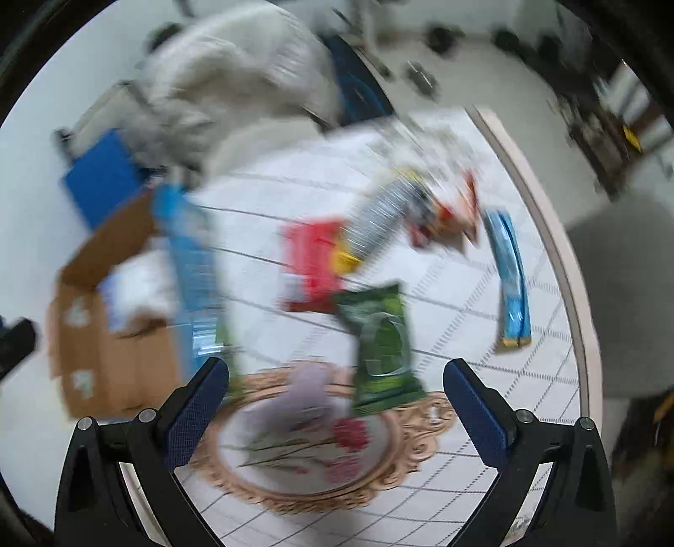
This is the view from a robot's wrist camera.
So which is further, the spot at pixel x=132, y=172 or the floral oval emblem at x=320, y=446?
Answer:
The spot at pixel x=132, y=172
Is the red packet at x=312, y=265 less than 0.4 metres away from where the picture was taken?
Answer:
Yes
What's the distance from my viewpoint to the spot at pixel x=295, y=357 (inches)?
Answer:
About 11.3 inches
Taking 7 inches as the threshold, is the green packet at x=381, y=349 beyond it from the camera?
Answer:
Yes
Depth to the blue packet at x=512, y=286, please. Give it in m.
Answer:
About 0.246 metres
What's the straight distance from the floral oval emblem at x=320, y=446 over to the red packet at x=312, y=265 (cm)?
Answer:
About 21.2 centimetres
